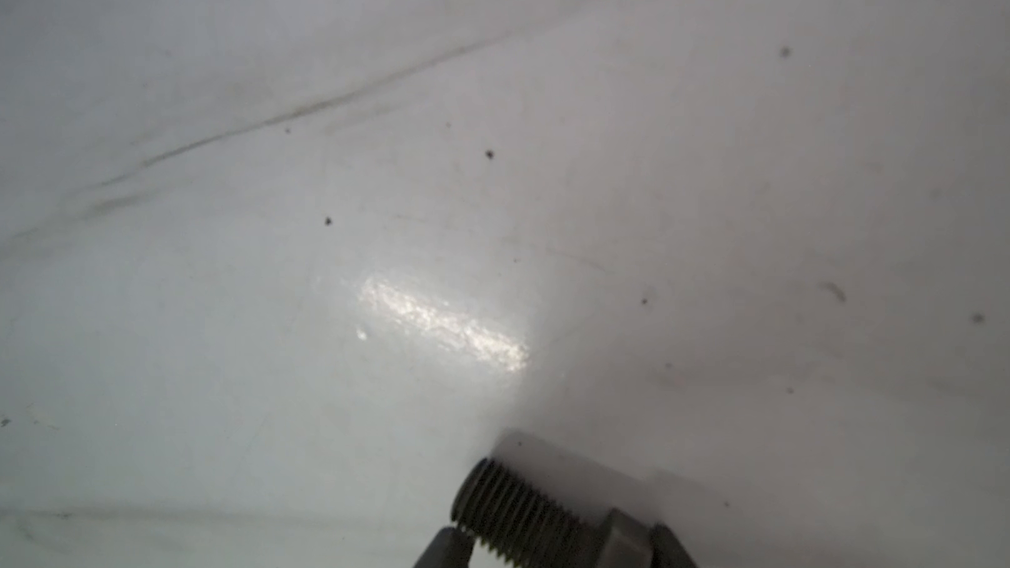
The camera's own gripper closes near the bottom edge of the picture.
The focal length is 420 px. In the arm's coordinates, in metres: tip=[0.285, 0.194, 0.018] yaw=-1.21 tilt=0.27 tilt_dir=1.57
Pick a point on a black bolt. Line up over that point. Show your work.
Black bolt: pixel (504, 512)
Where the gripper would land: (545, 551)
Error right in the picture ≈ -0.009 m
Error up in the picture ≈ 0.011 m
Picture right, in the arm's axes = (cos(yaw), sin(yaw)) = (cos(-1.21), sin(-1.21)) = (0.353, -0.936)
Picture up, in the arm's axes = (-sin(yaw), cos(yaw)) = (0.936, 0.353)
Move = error right × picture right + error up × picture up = -0.009 × (0.353, -0.936) + 0.011 × (0.936, 0.353) = (0.007, 0.012) m
Goal = tip + move = (0.285, 0.194) + (0.007, 0.012) = (0.292, 0.206) m
Length of the move = √(0.007² + 0.012²) = 0.014 m
Lined up before the move (within 0.02 m)? 0.014 < 0.02, so yes
